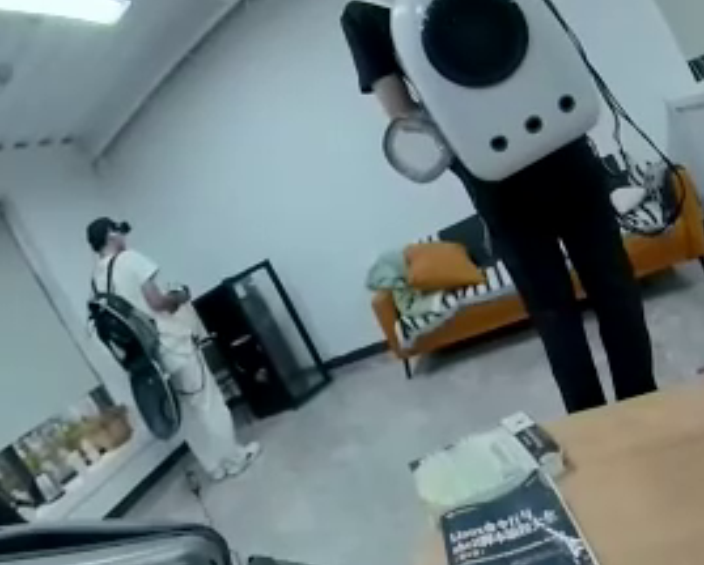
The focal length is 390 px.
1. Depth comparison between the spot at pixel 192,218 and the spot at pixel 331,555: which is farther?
spot at pixel 192,218
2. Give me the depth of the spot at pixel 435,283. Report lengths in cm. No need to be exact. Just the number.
220
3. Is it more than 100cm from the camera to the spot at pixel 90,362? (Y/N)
Y
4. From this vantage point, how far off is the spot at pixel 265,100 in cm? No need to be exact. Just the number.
273
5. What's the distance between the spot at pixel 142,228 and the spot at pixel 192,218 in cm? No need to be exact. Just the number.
56
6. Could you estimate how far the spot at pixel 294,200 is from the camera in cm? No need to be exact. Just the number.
287
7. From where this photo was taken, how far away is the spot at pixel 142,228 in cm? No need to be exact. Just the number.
320
